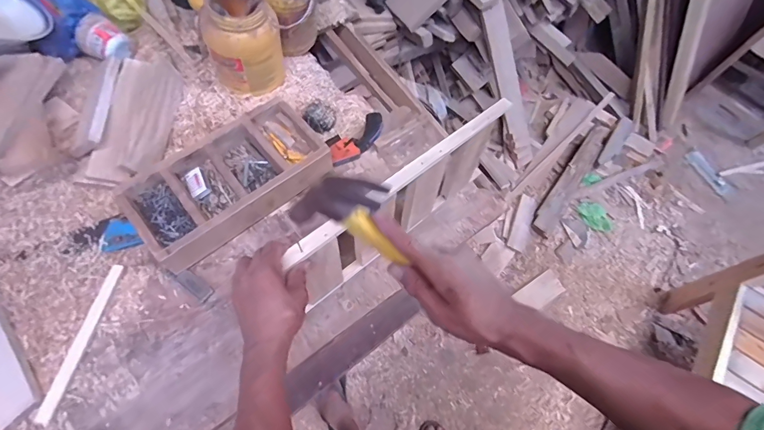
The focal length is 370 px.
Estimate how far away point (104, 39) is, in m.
0.800
